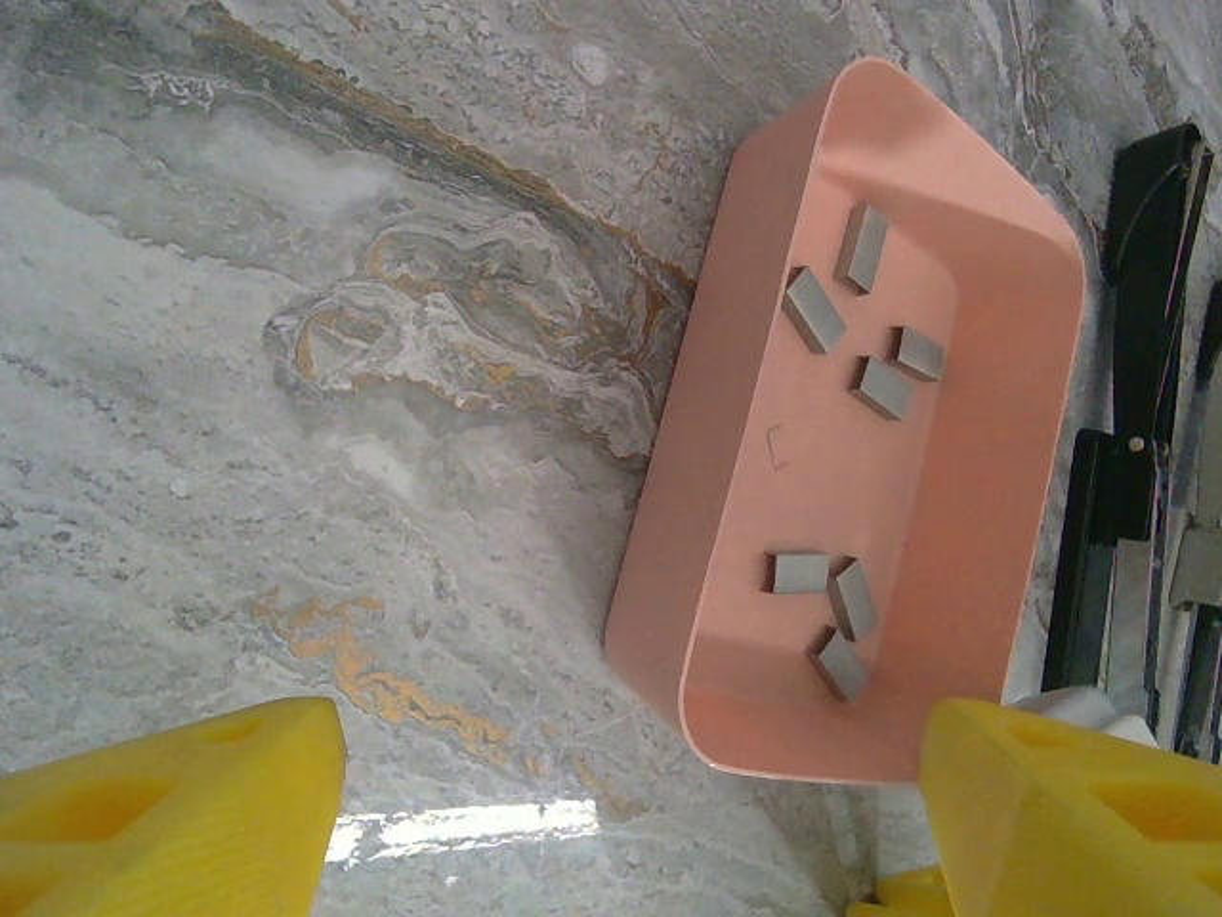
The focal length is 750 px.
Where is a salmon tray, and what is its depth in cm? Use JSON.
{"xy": [669, 478], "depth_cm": 19.5}
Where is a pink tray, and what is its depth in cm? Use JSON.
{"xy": [707, 478], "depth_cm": 17.8}
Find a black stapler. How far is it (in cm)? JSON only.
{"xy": [1142, 287], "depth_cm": 32.8}
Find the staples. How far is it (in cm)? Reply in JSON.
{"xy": [812, 306], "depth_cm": 23.0}
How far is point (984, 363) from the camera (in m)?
0.265
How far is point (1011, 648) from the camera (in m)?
0.235
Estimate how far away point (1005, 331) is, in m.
0.262
